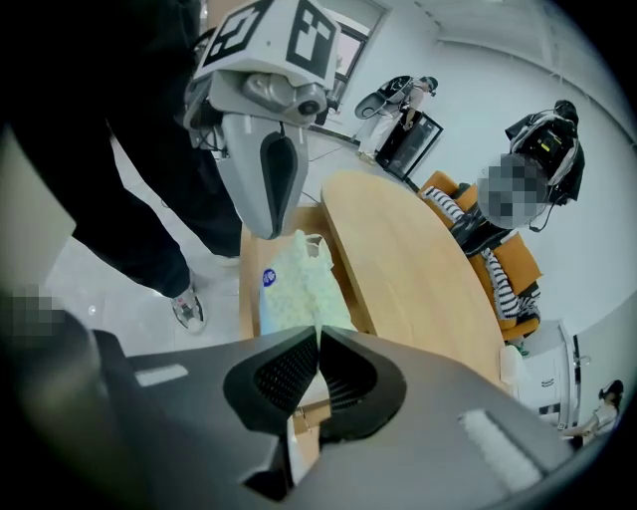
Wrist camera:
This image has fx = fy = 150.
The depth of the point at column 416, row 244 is 304 mm.
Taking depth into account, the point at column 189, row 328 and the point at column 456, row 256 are 929 mm apart.
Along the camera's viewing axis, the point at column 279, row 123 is 107 mm out.
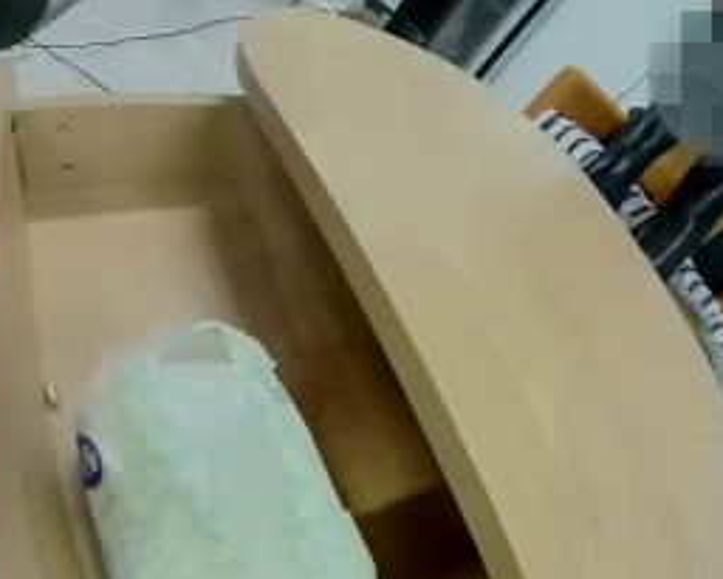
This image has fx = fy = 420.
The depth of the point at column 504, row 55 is 2344 mm.
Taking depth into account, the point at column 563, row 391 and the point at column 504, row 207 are 147 mm apart.
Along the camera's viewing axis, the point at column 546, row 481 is 157 mm out.
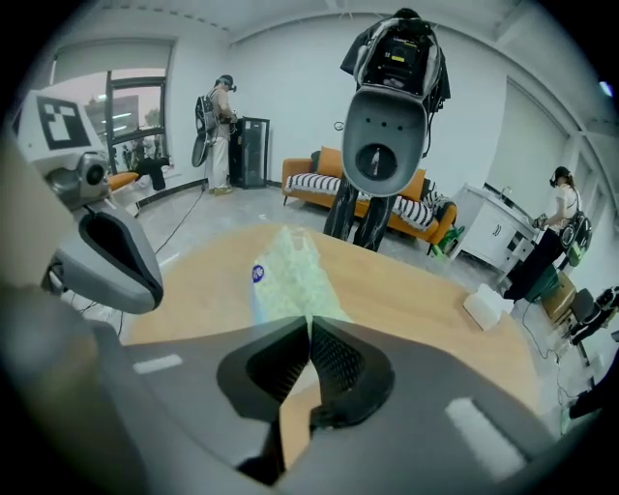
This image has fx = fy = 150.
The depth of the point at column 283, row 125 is 1699 mm.
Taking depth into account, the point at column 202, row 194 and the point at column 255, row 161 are 913 mm apart.
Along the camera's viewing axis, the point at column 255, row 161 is 1931 mm out.
